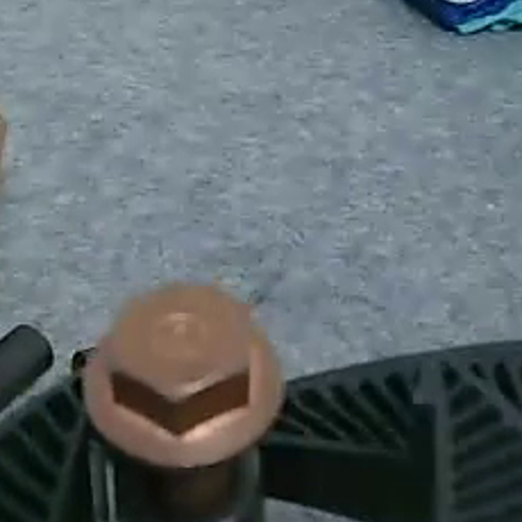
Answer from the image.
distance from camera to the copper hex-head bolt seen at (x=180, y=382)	10.5 centimeters.
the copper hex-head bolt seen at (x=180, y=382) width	2.0 centimeters.
